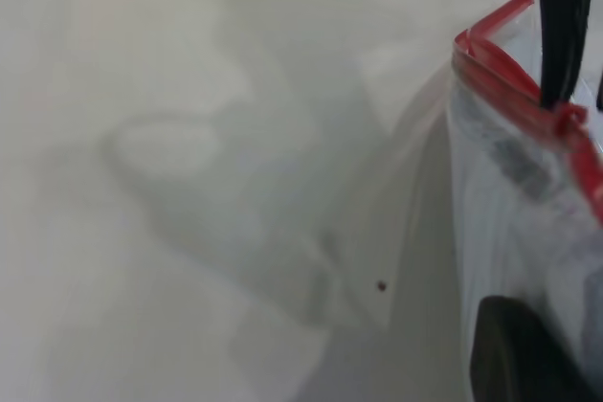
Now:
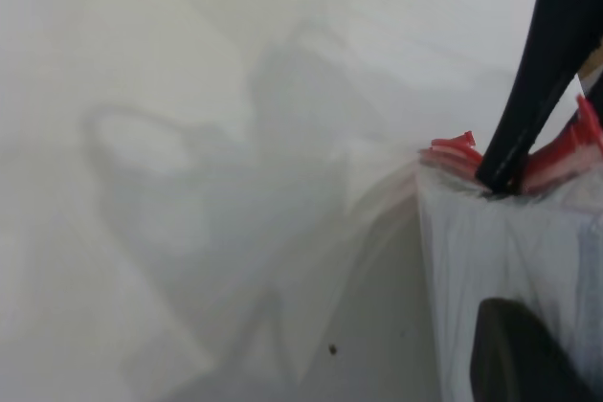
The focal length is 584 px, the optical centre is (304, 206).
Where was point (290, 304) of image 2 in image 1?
[324, 254]
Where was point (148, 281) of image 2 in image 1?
[172, 280]
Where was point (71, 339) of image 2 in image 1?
[112, 363]
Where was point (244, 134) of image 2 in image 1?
[228, 90]
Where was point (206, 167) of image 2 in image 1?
[198, 142]
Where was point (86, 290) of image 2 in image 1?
[113, 310]
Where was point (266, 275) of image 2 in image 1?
[291, 232]
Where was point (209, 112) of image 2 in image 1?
[184, 81]
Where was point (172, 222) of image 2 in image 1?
[179, 211]
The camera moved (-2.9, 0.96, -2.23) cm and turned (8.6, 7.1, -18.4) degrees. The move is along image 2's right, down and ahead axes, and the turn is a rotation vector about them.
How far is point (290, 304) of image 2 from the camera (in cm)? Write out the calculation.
Same point in image 1: (324, 254)
Lens distortion: small
Corrected for the turn = (324, 254) rotated by (-8.6, -7.1, 18.4) degrees = (221, 335)
Parallax in x = 221 − 290 = -69 px
Pixels from centre = 221 − 304 = -83 px
Depth = (focal length × move right − pixels from centre × move ahead) ÷ parallax = (584 × (-2.9) − (-83) × (-2.23)) ÷ (-69) = (-1693.6 − 185.09) ÷ (-69) = -1878.69 ÷ (-69) = 27.2 cm
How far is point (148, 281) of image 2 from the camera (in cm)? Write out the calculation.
Same point in image 1: (172, 280)
Lens distortion: small
Corrected for the turn = (172, 280) rotated by (-8.6, -7.1, 18.4) degrees = (57, 314)
Parallax in x = 57 − 148 = -91 px
Pixels from centre = 57 − 304 = -247 px
Depth = (focal length × move right − pixels from centre × move ahead) ÷ parallax = (584 × (-2.9) − (-247) × (-2.23)) ÷ (-91) = (-1693.6 − 550.81) ÷ (-91) = -2244.41 ÷ (-91) = 24.7 cm
